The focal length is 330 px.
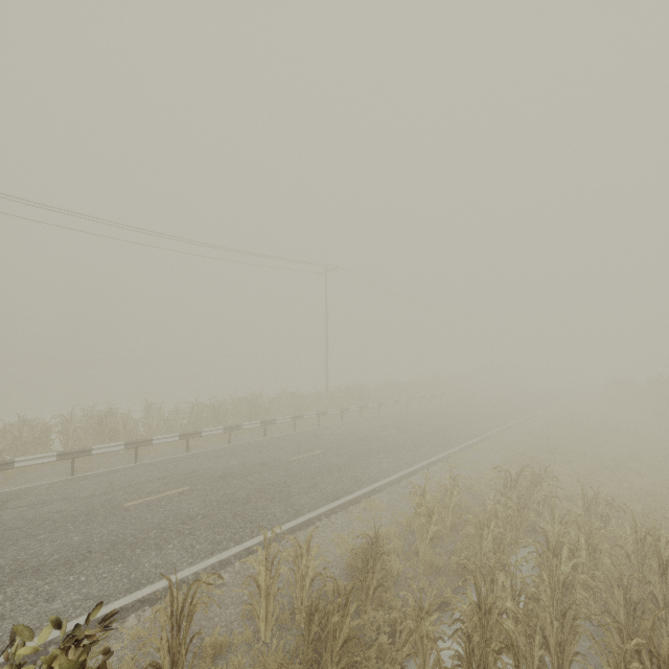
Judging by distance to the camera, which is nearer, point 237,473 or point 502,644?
point 502,644

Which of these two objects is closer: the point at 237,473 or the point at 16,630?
the point at 16,630

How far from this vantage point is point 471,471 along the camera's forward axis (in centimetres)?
1354

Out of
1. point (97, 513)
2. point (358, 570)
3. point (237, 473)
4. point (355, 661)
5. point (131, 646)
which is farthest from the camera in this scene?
point (237, 473)

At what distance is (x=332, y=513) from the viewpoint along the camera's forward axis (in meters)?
9.64

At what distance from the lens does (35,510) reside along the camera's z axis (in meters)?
8.74

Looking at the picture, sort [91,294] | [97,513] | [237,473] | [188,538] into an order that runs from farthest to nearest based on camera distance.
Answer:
[91,294]
[237,473]
[97,513]
[188,538]

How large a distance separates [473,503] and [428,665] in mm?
6674

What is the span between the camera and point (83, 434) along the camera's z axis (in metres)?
14.3

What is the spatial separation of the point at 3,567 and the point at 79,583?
174 cm

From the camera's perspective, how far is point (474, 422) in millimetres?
22141

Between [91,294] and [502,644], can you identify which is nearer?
[502,644]

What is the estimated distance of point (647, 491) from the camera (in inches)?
451

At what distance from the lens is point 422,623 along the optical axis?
5117mm

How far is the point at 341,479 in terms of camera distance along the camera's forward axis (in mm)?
11781

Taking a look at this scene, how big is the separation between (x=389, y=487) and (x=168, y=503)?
6975 mm

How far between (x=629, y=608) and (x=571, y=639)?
54.1 inches

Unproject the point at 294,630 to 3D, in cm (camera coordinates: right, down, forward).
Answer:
(-68, 504, 569)

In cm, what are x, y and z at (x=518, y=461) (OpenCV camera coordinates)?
(794, 547, 1440)
